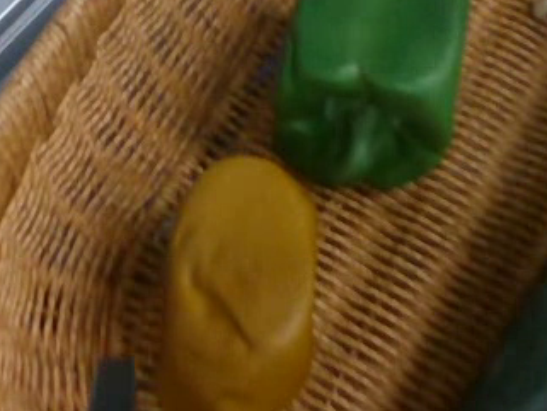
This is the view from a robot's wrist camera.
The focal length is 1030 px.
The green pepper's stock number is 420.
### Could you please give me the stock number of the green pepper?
420

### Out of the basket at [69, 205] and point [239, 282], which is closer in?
Point [239, 282].

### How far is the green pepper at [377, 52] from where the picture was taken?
Around 0.344 m.

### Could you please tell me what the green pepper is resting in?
The green pepper is in a woven wicker basket.

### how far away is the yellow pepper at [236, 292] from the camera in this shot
Around 0.315 m.

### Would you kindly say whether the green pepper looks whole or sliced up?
It looks whole

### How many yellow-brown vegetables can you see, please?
Just one

